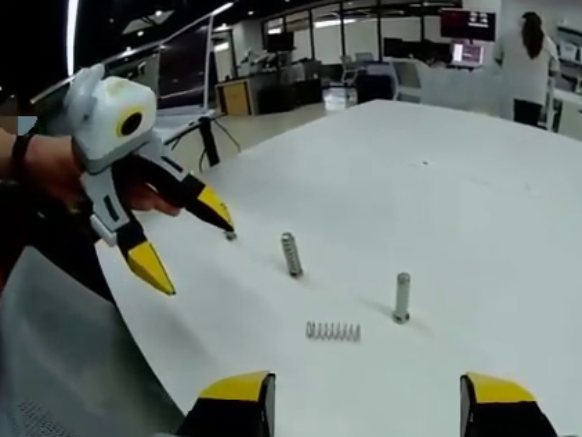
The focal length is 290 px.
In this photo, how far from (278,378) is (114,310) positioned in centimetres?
29.7

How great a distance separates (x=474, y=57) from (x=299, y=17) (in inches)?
166.87

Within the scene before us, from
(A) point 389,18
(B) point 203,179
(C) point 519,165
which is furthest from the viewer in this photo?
(A) point 389,18

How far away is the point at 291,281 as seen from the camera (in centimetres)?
34.3

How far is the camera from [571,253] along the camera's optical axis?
26.0 centimetres

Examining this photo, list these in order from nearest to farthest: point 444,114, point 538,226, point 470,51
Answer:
1. point 538,226
2. point 444,114
3. point 470,51

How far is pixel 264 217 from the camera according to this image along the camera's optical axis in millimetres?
482

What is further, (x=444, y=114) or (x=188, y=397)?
(x=444, y=114)

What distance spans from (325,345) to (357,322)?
40 mm

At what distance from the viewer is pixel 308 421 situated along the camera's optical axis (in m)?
0.197

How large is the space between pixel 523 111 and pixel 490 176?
210.2 cm

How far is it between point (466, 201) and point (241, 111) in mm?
5399

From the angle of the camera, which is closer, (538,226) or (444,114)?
(538,226)

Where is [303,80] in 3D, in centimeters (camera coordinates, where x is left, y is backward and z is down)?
(-11.3, -508.7, -257.9)

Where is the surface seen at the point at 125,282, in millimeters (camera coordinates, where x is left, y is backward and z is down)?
(280, -421, 93)

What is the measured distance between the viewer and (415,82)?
2.317 meters

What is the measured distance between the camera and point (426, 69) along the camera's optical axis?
114.0cm

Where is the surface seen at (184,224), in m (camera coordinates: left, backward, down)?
(0.203, -0.529, 0.007)

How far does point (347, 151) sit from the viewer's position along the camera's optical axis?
2.221 feet

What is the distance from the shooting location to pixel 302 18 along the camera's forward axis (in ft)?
17.360

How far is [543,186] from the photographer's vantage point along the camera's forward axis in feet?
1.353

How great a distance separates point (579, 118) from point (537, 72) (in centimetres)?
68.3

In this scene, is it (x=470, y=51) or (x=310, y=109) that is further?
(x=310, y=109)
